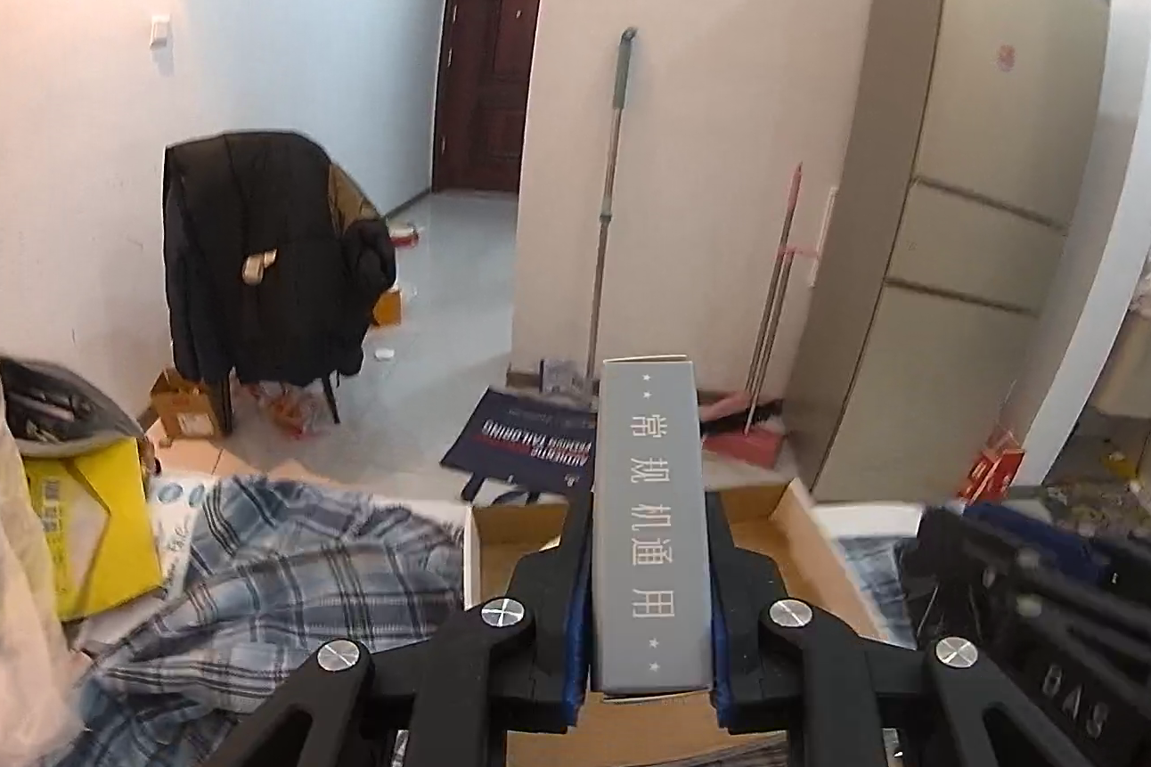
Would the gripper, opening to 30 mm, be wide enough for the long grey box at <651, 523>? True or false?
True.
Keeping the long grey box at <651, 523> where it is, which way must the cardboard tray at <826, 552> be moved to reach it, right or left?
Left.
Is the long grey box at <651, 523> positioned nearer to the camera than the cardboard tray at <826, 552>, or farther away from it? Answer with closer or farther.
Closer.
